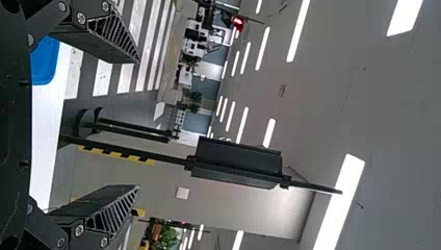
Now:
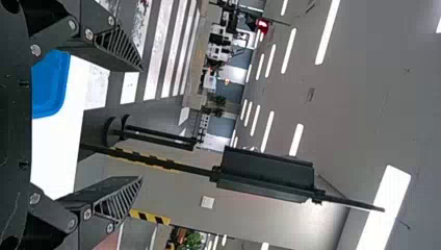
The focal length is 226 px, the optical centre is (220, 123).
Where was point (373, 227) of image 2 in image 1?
[334, 210]
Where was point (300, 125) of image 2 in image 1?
[272, 120]
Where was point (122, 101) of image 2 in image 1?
[94, 93]
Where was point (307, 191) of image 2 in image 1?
[275, 177]
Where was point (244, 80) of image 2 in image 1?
[220, 77]
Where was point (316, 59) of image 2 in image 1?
[288, 57]
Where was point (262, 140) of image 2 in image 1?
[237, 135]
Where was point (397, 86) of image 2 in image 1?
[356, 83]
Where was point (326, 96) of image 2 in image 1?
[295, 92]
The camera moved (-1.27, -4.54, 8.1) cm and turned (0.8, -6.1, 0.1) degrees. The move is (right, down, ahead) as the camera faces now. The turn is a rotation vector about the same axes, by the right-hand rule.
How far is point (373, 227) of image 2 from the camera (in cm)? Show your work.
In image 1: (334, 210)
Lens distortion: small
Without the rotation = (334, 210) rotated by (-0.8, 6.1, -0.1) degrees = (367, 219)
Shift in y = 219 - 227 = -8 px, too small to triangulate
Estimated depth: about 205.6 cm
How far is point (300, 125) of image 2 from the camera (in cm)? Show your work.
In image 1: (272, 120)
Lens distortion: small
Without the rotation = (272, 120) rotated by (-0.8, 6.1, -0.1) degrees = (298, 123)
Shift in x = 298 - 300 = -2 px, too small to triangulate
Estimated depth: about 431.9 cm
